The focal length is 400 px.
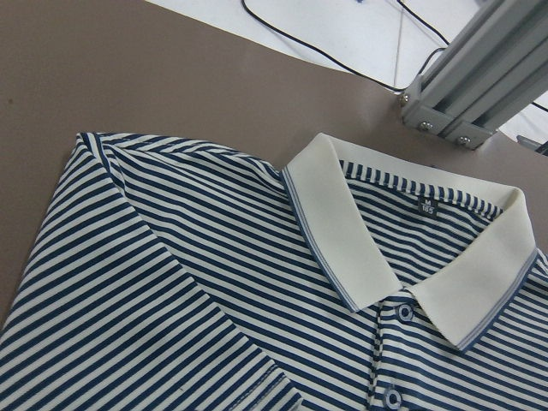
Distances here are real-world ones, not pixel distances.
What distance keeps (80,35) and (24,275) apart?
0.535ft

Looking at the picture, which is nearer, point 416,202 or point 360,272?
point 360,272

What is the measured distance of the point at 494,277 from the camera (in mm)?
260

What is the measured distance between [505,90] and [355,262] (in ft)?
0.496

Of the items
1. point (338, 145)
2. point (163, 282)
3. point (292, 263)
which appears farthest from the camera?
point (338, 145)

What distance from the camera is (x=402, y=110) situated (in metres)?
0.304

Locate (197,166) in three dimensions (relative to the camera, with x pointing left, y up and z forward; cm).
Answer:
(4.8, 2.6, 24.7)

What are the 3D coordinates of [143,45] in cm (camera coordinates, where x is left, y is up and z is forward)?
(9.0, 11.2, 27.4)

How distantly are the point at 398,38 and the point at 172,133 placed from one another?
0.384 meters

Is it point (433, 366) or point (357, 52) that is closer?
point (433, 366)

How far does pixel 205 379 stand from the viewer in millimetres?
198

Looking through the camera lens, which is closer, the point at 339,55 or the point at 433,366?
the point at 433,366

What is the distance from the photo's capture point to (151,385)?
190mm

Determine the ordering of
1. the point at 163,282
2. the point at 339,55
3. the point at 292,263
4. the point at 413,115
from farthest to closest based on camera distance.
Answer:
the point at 339,55 → the point at 413,115 → the point at 292,263 → the point at 163,282

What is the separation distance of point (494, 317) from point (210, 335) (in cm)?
17.6

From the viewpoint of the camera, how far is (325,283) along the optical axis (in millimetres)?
237

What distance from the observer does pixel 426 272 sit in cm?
26.0

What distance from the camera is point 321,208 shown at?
0.807 feet

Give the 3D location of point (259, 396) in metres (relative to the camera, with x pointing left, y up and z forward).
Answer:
(0.007, -0.094, 0.198)

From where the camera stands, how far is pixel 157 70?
268 millimetres

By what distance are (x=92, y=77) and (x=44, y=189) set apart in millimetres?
82

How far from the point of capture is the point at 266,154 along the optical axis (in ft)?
0.871

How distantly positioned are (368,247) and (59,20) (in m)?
0.252
